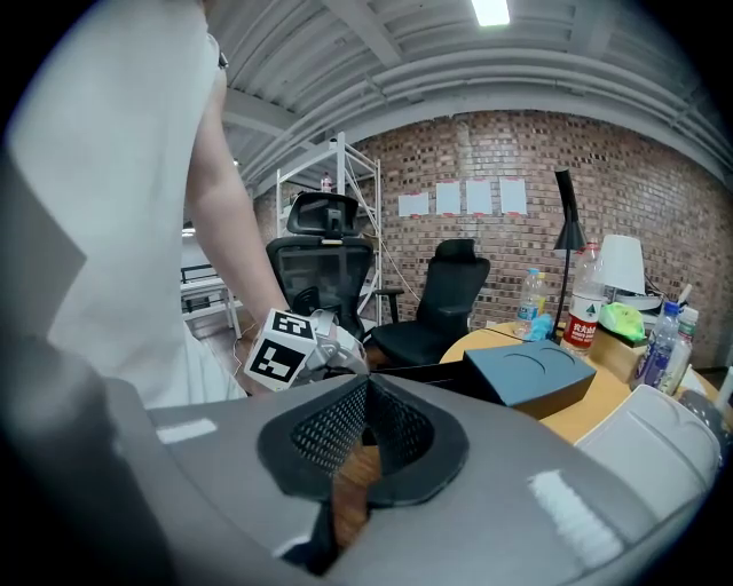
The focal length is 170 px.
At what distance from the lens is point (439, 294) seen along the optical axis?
46.36 inches

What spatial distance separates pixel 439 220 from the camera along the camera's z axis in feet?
4.536

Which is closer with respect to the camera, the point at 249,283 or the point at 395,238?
the point at 249,283

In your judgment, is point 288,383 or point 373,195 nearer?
point 288,383

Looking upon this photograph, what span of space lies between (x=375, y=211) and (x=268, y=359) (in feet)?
5.623

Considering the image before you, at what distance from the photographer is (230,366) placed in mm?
1354

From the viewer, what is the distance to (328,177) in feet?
4.573

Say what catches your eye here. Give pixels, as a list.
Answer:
- box [534, 372]

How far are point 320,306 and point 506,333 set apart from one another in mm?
756

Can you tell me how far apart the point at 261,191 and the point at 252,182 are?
287mm

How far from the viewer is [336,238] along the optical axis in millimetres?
679

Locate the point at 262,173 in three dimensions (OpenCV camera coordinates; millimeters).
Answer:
(-1878, -2131, 2469)

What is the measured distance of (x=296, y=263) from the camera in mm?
646

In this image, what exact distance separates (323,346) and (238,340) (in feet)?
7.546

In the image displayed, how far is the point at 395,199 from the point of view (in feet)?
5.082

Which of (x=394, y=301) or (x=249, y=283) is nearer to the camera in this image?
(x=249, y=283)

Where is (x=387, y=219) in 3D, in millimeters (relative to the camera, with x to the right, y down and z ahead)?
(199, -725, 1638)

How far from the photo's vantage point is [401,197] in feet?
4.978
